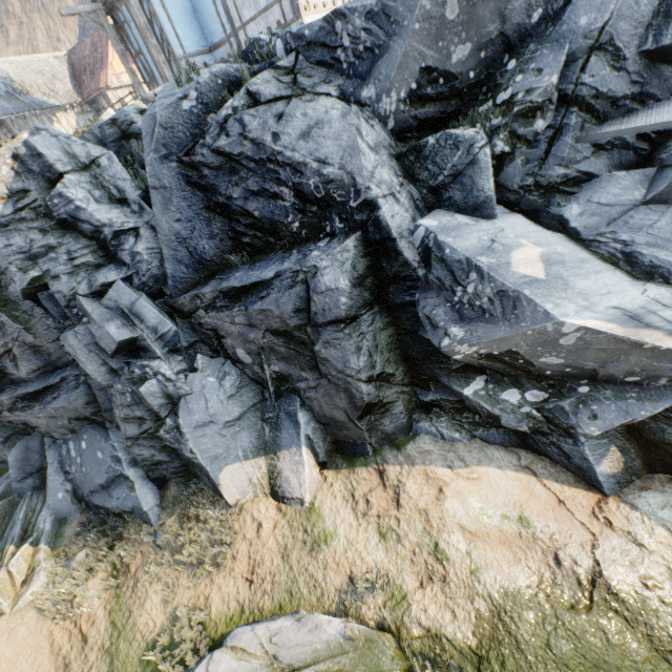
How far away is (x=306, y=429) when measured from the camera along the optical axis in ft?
24.6

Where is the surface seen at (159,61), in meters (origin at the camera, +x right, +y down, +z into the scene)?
(-6.27, -9.72, 11.90)

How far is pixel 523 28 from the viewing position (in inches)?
243

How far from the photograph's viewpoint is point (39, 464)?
9102 millimetres

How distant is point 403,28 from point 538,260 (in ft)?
15.3

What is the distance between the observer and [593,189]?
7055 millimetres

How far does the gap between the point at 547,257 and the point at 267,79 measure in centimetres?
619

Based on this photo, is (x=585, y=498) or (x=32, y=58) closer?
(x=585, y=498)

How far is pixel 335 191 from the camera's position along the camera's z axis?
621 cm

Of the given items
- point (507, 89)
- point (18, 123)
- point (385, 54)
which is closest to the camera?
point (385, 54)

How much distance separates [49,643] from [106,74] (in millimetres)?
27100

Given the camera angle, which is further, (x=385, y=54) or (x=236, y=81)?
(x=236, y=81)

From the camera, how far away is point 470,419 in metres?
7.77

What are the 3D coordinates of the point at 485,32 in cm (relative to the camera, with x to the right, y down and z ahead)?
(270, -549, 607)

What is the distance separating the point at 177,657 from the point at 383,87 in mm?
10946

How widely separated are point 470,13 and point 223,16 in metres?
10.0

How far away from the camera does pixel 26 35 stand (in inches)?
2820

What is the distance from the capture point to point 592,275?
20.3 ft

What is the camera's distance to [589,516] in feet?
20.8

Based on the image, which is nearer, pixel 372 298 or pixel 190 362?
pixel 372 298

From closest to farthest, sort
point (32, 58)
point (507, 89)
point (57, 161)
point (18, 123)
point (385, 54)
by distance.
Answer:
point (385, 54) → point (507, 89) → point (57, 161) → point (18, 123) → point (32, 58)

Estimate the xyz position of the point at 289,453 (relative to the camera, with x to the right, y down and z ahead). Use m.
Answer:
(-1.04, 2.60, 7.47)

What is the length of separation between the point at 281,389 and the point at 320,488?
236 cm
